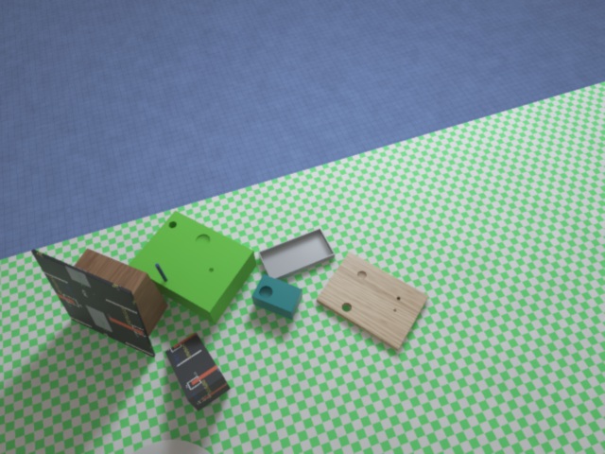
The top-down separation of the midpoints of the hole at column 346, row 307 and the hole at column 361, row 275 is 0.067 m.
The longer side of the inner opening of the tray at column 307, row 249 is 0.122 m.
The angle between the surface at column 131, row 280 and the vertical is 90°.
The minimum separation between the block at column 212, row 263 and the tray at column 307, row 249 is 0.010 m.
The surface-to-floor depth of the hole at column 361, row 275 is 0.005 m.
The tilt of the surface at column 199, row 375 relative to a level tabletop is 34°.
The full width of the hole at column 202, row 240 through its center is 0.026 m.
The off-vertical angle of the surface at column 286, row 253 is 90°.
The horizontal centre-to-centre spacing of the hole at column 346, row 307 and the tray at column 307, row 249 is 0.135 m.
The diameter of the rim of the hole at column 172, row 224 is 0.015 m.
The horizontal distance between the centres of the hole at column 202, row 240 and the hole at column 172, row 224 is 0.066 m.
